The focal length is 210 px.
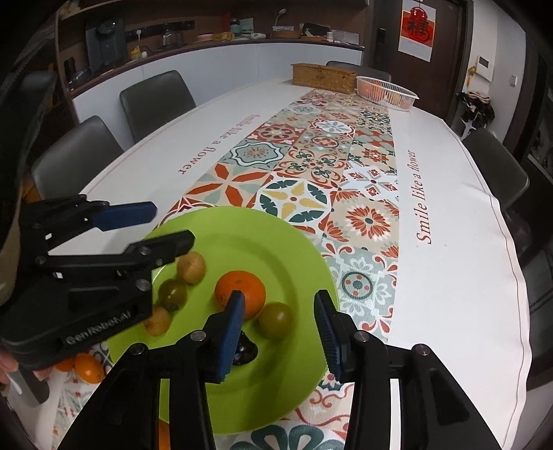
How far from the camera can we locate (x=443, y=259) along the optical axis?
0.21 m

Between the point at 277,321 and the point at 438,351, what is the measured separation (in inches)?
6.56

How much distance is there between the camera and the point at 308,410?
12.6 centimetres

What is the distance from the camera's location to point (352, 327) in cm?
8.4

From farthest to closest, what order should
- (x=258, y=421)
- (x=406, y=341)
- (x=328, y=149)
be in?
(x=328, y=149) > (x=406, y=341) > (x=258, y=421)

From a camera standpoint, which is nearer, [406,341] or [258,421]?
[258,421]

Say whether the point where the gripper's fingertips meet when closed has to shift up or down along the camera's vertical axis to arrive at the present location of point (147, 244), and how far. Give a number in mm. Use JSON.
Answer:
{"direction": "up", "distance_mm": 33}

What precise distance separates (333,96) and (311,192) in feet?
1.89

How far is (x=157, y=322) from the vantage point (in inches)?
5.65

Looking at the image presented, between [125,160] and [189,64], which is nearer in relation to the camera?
[125,160]

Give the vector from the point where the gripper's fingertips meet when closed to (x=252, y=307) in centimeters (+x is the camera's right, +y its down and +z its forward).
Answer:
(-2.1, 1.5, 2.2)

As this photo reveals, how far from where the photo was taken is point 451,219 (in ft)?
0.83

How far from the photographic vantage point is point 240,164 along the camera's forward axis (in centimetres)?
32.1

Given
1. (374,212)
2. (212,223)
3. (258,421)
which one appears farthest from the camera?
(374,212)

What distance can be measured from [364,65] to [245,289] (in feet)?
6.34

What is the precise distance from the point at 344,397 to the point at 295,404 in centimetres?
4.7

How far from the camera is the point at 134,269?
0.09m

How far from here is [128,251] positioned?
0.09 m

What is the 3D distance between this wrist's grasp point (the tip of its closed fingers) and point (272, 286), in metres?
0.06

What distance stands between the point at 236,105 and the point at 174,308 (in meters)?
0.59

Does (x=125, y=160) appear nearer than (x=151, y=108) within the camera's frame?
Yes

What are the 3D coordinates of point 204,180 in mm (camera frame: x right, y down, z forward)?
(-112, -86, 296)

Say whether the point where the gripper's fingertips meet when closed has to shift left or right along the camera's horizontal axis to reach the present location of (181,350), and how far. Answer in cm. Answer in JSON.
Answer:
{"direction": "left", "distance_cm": 3.9}

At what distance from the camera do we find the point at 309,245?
0.20 m

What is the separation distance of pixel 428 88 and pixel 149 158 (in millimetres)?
2335

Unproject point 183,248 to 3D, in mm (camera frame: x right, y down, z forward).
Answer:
(-66, 7, 136)

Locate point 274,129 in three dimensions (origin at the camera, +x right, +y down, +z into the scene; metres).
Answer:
(-0.011, -0.227, 0.405)
